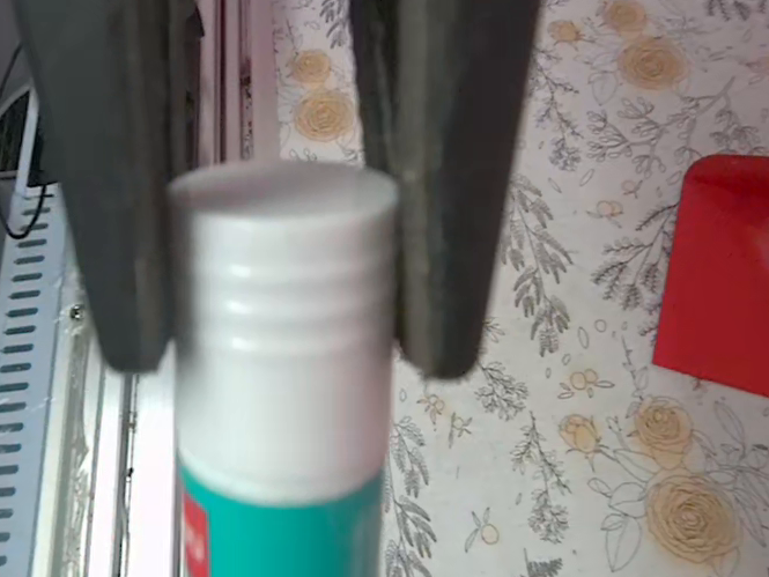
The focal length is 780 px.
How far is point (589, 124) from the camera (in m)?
0.446
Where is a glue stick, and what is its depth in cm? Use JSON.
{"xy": [283, 234], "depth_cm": 6.1}
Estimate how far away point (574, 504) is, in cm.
35.0
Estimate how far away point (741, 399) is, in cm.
36.3
